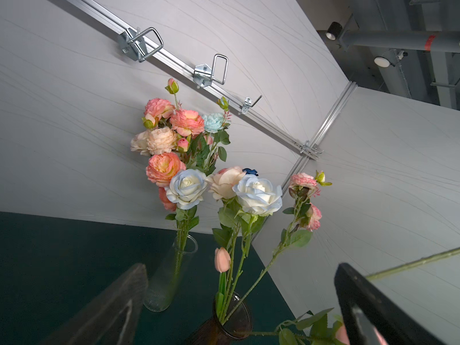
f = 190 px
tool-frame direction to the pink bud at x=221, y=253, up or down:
Down.
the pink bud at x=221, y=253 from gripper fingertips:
13.0 in.
